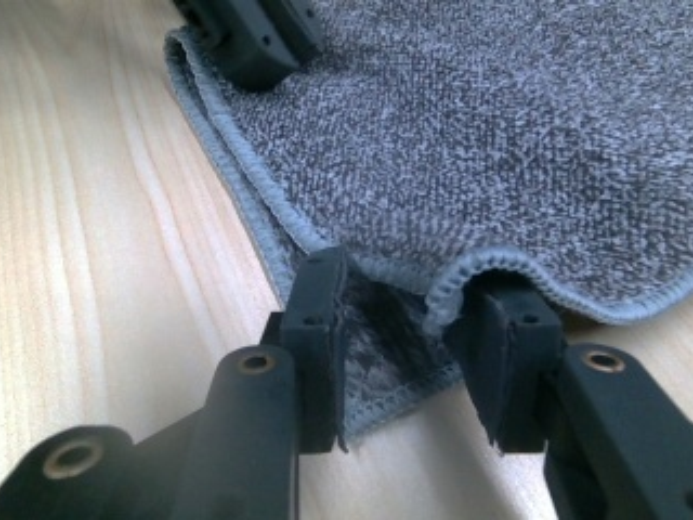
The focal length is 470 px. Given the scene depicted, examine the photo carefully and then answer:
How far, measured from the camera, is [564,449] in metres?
0.07

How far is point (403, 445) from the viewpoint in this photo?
9.9 cm

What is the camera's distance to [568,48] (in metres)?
0.16

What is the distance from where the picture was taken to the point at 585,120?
128mm

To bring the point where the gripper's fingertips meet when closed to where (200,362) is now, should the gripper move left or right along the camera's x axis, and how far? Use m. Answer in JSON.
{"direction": "left", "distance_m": 0.046}

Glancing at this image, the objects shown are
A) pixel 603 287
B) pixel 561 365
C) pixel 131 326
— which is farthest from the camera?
pixel 131 326

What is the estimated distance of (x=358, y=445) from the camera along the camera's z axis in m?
0.10

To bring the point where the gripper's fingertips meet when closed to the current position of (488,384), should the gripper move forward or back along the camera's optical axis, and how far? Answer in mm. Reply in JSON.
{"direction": "back", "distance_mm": 37}

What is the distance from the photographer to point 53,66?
17.2cm

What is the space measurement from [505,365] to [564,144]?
7.6cm

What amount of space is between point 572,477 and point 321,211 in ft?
0.23

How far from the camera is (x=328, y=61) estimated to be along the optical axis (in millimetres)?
159

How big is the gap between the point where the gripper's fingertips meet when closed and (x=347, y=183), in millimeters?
28

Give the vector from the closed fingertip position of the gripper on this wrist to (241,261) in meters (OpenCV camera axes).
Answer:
(-0.039, -0.006, 0.011)

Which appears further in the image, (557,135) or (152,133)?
(152,133)

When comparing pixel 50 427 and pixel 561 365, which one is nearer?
pixel 561 365

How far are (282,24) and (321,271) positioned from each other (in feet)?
0.28

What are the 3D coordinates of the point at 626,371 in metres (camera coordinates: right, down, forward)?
(0.039, 0.016, 0.065)

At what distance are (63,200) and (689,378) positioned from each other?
0.558 feet

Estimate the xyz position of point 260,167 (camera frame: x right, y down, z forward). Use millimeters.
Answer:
(-22, -24, 123)

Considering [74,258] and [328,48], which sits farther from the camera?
[328,48]

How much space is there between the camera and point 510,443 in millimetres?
73

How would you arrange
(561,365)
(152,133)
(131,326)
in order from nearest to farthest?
(561,365) → (131,326) → (152,133)

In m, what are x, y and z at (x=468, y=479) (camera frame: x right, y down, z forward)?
(0.025, 0.045, 0.095)

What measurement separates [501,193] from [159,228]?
9.1cm

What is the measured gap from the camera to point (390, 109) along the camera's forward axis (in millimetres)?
138

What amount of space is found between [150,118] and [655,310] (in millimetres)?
153
